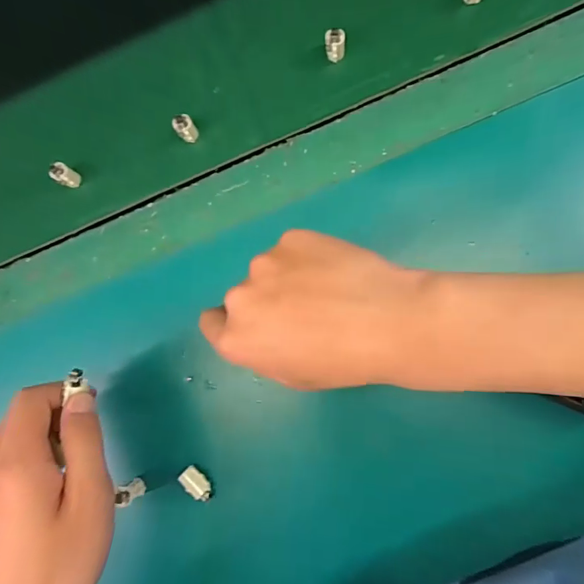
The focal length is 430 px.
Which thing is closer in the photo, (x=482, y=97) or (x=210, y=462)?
(x=482, y=97)

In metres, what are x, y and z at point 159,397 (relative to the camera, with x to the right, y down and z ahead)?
(-0.111, 0.088, 0.356)

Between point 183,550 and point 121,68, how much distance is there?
41.1 cm

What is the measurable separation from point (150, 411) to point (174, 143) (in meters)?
0.227

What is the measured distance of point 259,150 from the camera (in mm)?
347

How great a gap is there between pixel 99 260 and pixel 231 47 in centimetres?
20.8

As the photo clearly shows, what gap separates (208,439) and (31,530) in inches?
7.09

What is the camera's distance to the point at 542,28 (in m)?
0.329

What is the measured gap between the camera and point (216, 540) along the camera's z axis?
1.238 ft

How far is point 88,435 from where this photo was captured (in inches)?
9.62

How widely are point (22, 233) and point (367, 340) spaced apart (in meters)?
0.388

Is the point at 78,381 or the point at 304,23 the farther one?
the point at 304,23

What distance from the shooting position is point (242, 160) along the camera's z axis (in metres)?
0.348

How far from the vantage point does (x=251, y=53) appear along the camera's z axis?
0.355 metres

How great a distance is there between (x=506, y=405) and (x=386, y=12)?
34.3 cm

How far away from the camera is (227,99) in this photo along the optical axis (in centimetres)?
36.0

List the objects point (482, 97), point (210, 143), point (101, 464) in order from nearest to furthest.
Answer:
point (101, 464) → point (482, 97) → point (210, 143)

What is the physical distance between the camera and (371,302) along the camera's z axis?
19.7 centimetres

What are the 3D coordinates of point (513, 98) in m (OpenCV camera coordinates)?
(0.170, -0.148, 0.326)

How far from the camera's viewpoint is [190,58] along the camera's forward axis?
14.11 inches

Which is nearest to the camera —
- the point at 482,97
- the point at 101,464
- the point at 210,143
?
the point at 101,464

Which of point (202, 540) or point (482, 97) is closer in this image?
point (482, 97)

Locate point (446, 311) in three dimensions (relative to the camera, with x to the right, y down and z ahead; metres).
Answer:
(0.069, 0.009, 0.191)
